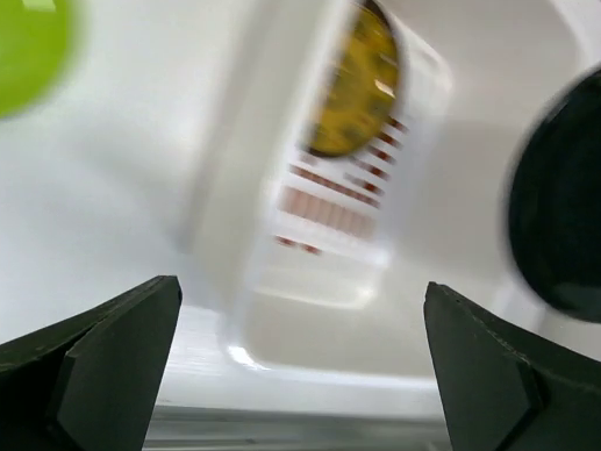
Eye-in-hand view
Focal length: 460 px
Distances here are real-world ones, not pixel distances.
Operator: How far does point (x=470, y=274) sit from point (x=472, y=147)?
Robot: 14.5 cm.
Operator: Point (x=390, y=395) vs point (x=151, y=272): is the first one farther from the camera? Answer yes or no.
Robot: Yes.
Operator: I need the actual distance from point (x=64, y=124) to point (x=226, y=33), not the on-screen one.
Robot: 15.1 cm.
Operator: Tell which is farther away: point (x=470, y=274) or point (x=226, y=33).
Robot: Point (x=470, y=274).
